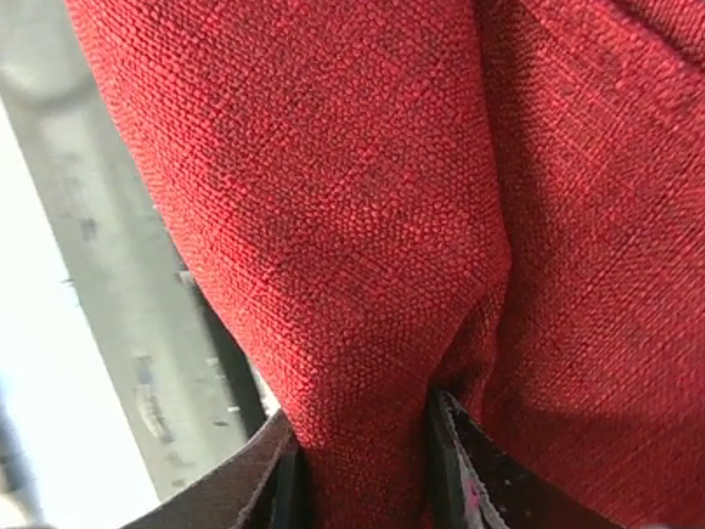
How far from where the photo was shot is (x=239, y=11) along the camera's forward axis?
0.101 m

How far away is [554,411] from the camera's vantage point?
0.124 meters

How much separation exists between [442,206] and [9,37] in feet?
0.785

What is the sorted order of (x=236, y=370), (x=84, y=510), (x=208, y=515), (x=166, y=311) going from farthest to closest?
(x=84, y=510) → (x=166, y=311) → (x=236, y=370) → (x=208, y=515)

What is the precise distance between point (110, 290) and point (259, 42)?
20.7cm

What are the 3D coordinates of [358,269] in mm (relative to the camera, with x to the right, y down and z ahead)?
(1, 1, 106)

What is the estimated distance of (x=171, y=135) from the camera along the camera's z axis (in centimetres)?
10.6

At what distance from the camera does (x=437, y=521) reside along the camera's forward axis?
0.384 ft

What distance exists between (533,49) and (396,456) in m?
0.072

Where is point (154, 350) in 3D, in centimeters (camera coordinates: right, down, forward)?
(-7.8, 3.4, 27.1)

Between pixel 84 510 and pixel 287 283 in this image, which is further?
pixel 84 510

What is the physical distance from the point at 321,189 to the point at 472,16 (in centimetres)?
3.8

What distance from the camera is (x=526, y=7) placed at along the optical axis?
4.28 inches

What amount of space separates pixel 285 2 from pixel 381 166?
2.7cm

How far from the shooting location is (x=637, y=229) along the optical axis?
0.347 ft

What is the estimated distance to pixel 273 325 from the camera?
0.109 metres

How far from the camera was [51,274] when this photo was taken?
1.143 ft

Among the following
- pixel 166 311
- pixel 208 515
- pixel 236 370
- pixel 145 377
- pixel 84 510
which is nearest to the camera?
pixel 208 515

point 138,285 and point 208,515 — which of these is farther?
point 138,285

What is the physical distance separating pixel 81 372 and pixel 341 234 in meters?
0.298

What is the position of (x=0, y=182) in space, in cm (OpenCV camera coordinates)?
(-18.0, -4.2, 36.0)

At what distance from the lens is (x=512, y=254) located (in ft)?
0.393
